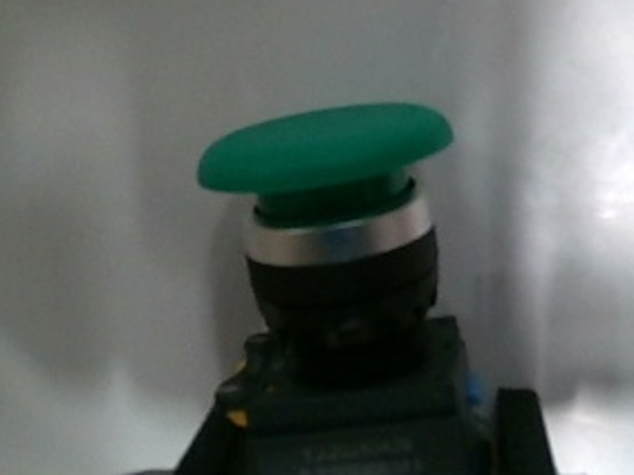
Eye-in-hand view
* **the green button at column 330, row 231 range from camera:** 13.5 centimeters
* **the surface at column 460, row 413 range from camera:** 13.6 centimeters
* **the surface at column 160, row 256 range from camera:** 17.4 centimeters
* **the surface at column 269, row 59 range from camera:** 16.1 centimeters
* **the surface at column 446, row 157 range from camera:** 16.0 centimeters
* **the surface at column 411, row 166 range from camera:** 14.2 centimeters
